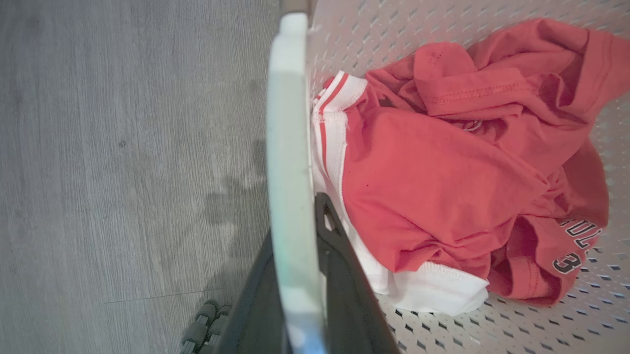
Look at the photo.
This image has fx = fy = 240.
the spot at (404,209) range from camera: 0.16 meters
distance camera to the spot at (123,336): 0.35 meters
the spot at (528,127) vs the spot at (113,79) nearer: the spot at (528,127)
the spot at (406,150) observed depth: 0.16 meters
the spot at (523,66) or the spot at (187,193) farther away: the spot at (187,193)
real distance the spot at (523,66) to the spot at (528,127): 0.04 meters
